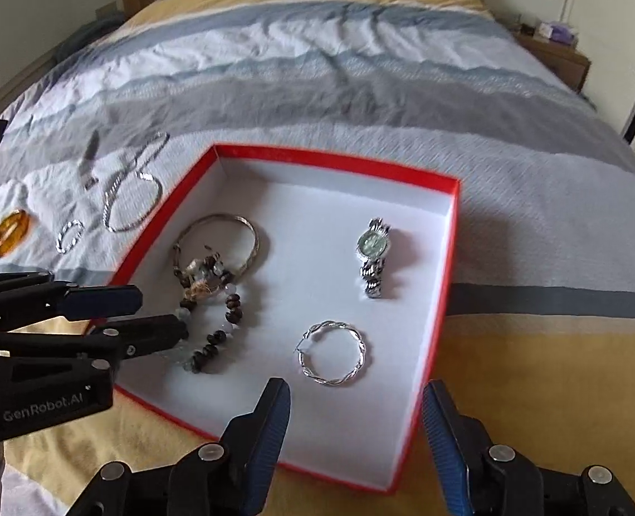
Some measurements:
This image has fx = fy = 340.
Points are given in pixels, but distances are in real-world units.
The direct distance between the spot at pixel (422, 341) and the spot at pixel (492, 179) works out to 16.3cm.
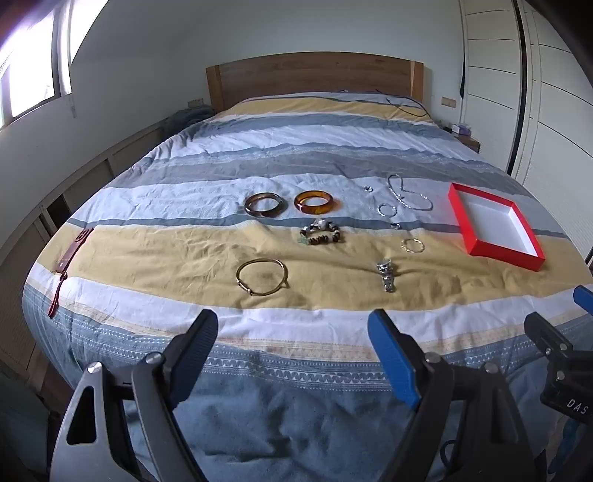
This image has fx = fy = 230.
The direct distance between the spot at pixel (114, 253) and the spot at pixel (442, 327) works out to 56.7cm.
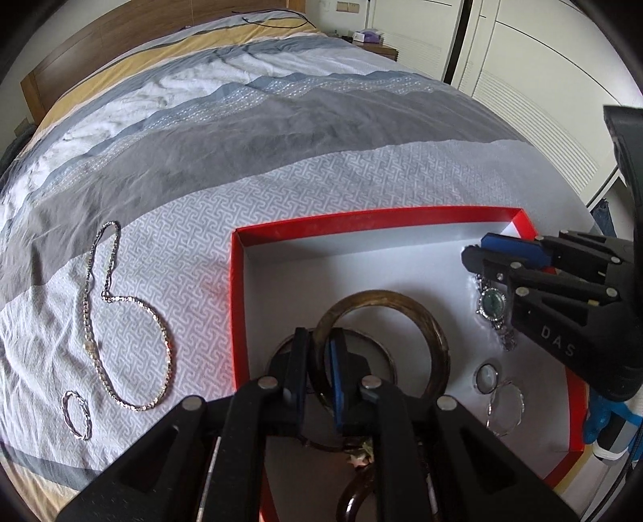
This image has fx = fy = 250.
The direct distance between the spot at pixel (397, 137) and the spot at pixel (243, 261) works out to 19.3cm.
